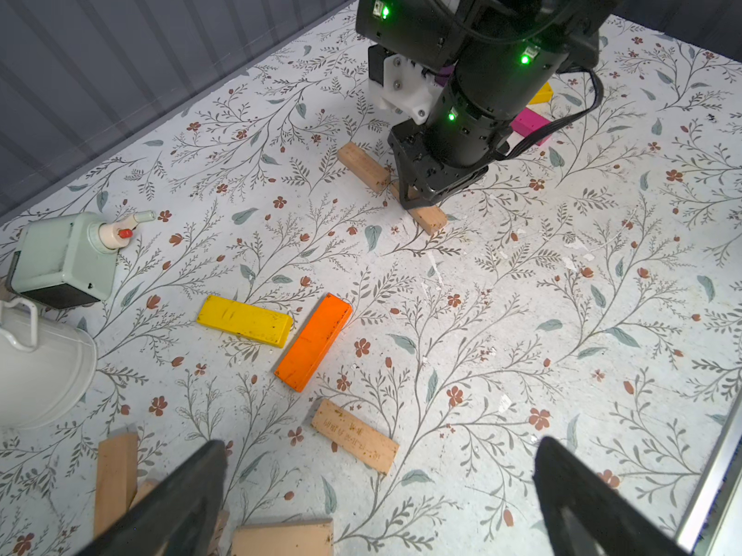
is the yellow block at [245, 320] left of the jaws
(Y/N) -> Y
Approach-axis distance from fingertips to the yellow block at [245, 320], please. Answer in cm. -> 19.2
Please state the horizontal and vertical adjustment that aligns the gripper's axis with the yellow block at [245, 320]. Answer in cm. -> 12.9 left, 8.6 down
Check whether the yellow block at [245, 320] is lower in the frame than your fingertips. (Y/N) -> N
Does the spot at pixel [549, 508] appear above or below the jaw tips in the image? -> below
